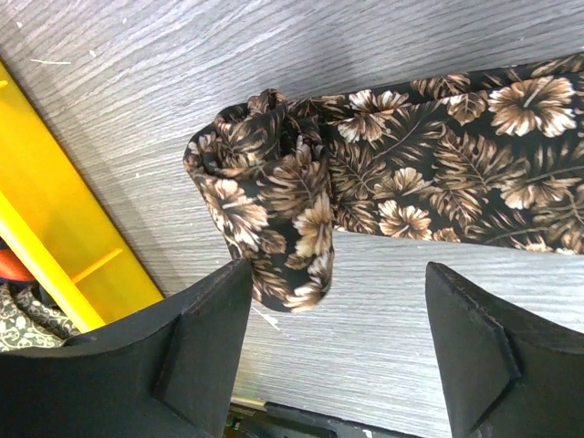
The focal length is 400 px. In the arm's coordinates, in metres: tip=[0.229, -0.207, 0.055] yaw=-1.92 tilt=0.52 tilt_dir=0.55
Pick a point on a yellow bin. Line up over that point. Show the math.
Yellow bin: pixel (20, 182)
Where the gripper would land: (371, 221)
Gap right in the image: about -0.218 m
Gap up in the image: about -0.011 m (measured in the arm's xy plane; from this camera angle, the point appears above the landing spot)
Image right, in the arm's axes = (cos(yaw), sin(yaw)) = (cos(-1.92), sin(-1.92)) = (-0.342, -0.940)
Image up, in the arm's axes = (-sin(yaw), cos(yaw)) = (0.940, -0.342)
Move = gap right * image right + gap up * image up = -0.218 * (-0.342, -0.940) + (-0.011) * (0.940, -0.342) = (0.064, 0.209) m
New position = tip + move = (0.229, -0.207) + (0.064, 0.209) = (0.293, 0.002) m
Length of the move = sqrt(0.064^2 + 0.209^2) = 0.219 m
Lined up before moving (within 0.02 m)? 0.219 >= 0.02, so no
